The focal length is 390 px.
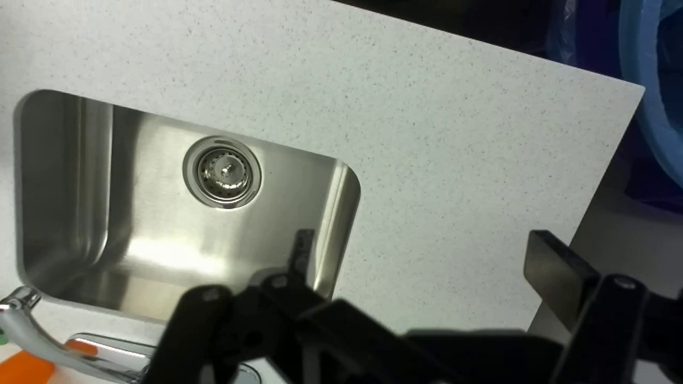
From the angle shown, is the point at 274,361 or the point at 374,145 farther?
the point at 374,145

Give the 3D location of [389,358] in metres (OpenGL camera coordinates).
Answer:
(0.009, -0.033, -0.079)

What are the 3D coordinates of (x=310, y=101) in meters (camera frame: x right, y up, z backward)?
(-0.035, 0.097, -0.406)

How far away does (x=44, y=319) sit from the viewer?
0.502 meters

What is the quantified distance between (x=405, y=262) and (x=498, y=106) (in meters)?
0.203

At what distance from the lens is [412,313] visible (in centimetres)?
49.3

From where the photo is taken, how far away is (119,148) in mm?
565

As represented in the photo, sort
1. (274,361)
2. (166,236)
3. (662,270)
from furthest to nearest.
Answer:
(662,270) → (166,236) → (274,361)

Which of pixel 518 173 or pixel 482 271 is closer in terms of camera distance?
pixel 518 173

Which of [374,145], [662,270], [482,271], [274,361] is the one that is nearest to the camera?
[274,361]

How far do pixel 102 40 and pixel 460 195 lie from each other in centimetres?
40.4

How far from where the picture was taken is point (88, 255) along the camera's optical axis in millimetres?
585

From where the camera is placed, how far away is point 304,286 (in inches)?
4.51

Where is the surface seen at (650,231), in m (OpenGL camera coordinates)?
(0.514, -0.062, -0.656)

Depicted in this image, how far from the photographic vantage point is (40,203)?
0.484 meters

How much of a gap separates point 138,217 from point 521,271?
0.551 meters

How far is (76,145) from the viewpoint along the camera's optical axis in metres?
0.530

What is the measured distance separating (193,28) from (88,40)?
106 mm

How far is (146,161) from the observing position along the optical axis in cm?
57.9

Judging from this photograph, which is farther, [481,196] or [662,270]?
[662,270]

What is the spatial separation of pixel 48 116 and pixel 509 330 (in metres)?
0.618

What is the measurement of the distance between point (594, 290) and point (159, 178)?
23.39 inches

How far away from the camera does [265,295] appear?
111 mm
